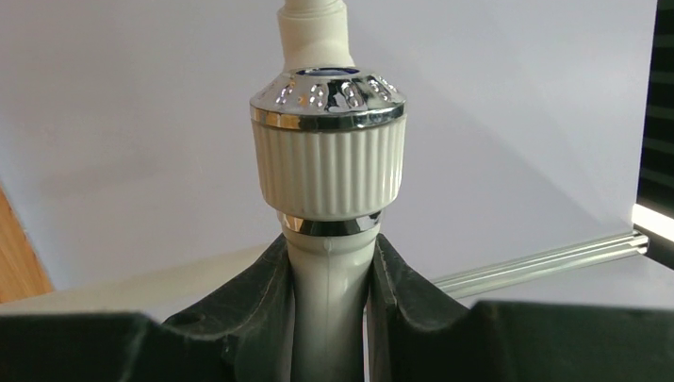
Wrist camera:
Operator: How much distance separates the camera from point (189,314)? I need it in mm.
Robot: approximately 77mm
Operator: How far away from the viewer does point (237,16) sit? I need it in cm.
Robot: approximately 50.5cm
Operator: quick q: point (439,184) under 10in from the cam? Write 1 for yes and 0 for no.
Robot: 0
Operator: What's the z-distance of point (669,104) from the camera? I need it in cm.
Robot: approximately 121.7cm
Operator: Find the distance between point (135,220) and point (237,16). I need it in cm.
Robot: approximately 31.4cm
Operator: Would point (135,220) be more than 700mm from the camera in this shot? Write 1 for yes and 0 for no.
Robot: 0
